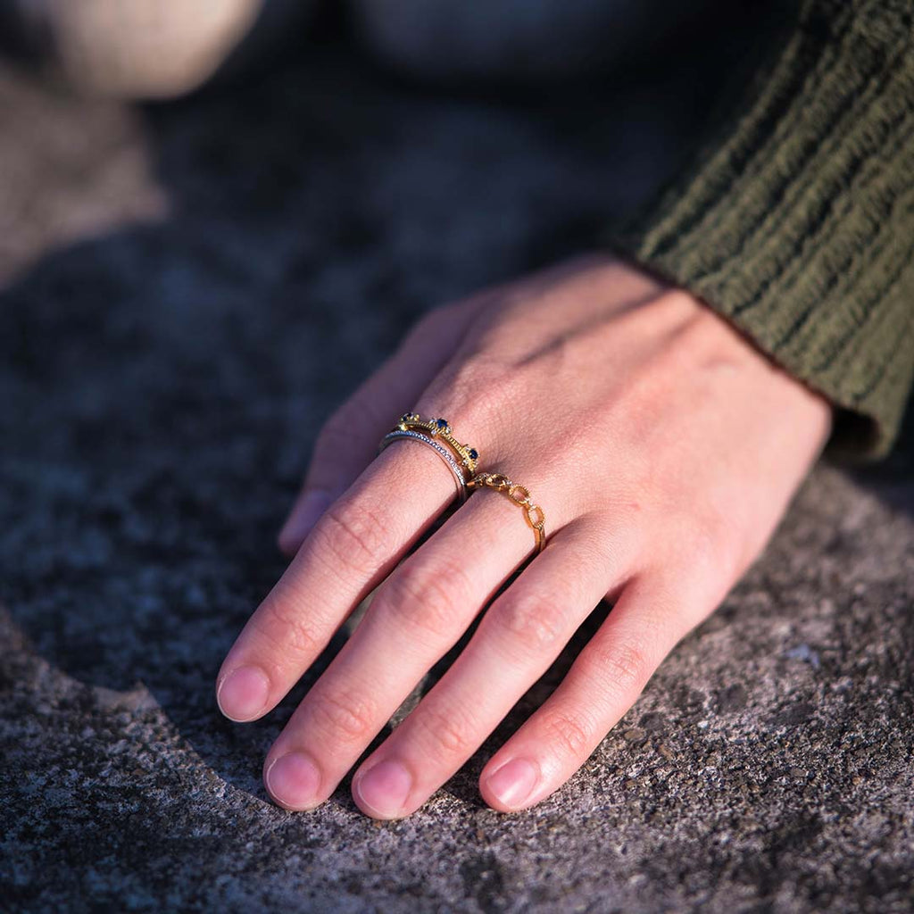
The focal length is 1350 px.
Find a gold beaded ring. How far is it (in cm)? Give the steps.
Pixel: (443, 436)
Endpoints: (403, 413), (478, 462)
Size in the image = sqrt((478 - 403)**2 + (462 - 413)**2) = 90 px
True size ~ 1.9 cm
Depth = focal length * true size / size in the image = 1350 * 1.9 / 90 = 28.5 cm
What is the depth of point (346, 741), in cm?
26.1
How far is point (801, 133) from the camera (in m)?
0.325
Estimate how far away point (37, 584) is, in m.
0.317
